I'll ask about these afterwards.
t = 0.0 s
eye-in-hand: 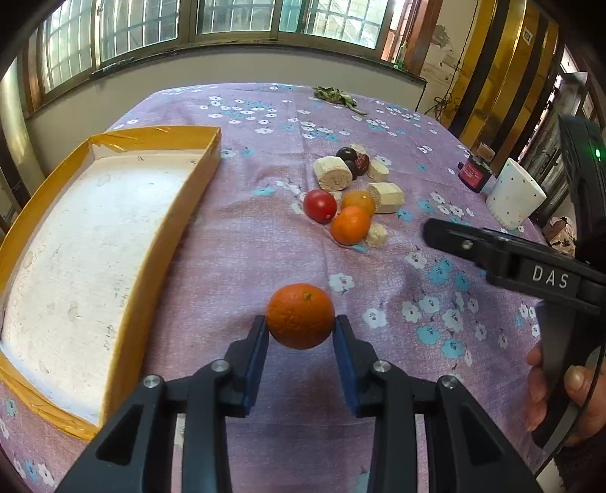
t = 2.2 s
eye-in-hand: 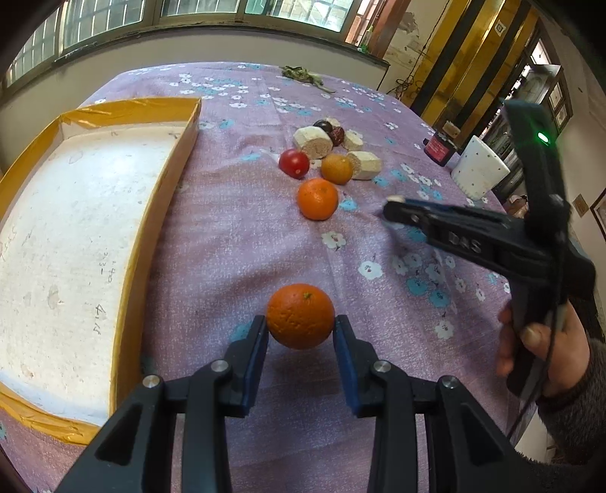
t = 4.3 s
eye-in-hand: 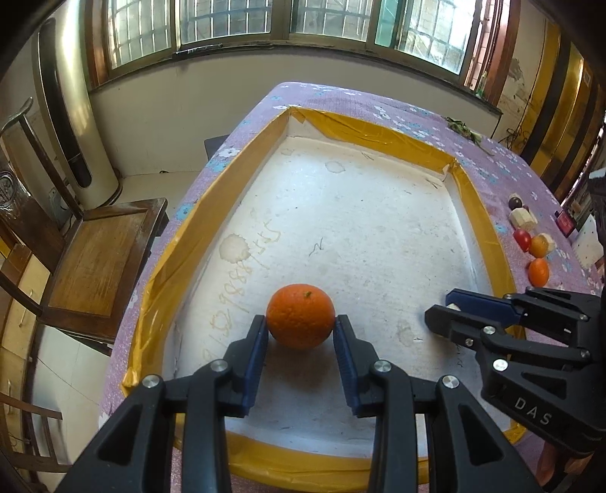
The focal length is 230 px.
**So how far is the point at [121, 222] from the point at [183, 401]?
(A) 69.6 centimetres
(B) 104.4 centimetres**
(A) 69.6 centimetres

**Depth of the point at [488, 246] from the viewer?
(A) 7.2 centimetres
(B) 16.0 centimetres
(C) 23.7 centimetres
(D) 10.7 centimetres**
(B) 16.0 centimetres

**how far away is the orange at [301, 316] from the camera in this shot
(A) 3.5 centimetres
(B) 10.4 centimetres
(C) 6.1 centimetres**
(B) 10.4 centimetres

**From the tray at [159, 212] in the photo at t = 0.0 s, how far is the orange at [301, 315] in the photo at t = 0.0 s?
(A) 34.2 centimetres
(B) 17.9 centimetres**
(B) 17.9 centimetres

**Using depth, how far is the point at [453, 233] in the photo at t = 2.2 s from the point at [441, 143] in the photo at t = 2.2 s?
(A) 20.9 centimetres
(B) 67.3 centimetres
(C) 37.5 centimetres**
(C) 37.5 centimetres

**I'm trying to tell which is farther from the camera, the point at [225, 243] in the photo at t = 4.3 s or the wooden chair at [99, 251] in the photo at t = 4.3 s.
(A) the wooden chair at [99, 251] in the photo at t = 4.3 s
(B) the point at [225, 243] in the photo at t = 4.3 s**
(A) the wooden chair at [99, 251] in the photo at t = 4.3 s

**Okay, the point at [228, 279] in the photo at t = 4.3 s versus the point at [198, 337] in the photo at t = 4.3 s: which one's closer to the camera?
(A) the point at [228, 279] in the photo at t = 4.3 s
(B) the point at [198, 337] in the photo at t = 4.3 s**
(B) the point at [198, 337] in the photo at t = 4.3 s

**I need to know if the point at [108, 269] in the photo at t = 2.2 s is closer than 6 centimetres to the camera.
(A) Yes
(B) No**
(B) No

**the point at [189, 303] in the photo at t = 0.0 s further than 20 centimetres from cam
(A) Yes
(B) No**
(B) No

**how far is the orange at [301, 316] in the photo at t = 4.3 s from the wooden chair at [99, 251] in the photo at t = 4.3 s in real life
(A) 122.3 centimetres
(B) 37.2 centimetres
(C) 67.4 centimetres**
(C) 67.4 centimetres

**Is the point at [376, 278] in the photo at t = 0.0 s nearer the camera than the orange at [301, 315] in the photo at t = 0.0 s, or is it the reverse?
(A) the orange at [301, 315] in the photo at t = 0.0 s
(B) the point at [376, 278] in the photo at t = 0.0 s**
(A) the orange at [301, 315] in the photo at t = 0.0 s

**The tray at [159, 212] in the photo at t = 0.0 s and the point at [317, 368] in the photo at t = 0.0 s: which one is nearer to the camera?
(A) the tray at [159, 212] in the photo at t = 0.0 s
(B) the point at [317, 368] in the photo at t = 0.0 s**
(B) the point at [317, 368] in the photo at t = 0.0 s

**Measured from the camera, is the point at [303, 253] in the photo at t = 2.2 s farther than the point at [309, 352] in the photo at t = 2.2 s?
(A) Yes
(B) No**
(A) Yes

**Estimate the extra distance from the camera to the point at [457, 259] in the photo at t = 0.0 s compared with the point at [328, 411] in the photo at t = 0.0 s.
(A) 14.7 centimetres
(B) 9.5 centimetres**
(B) 9.5 centimetres

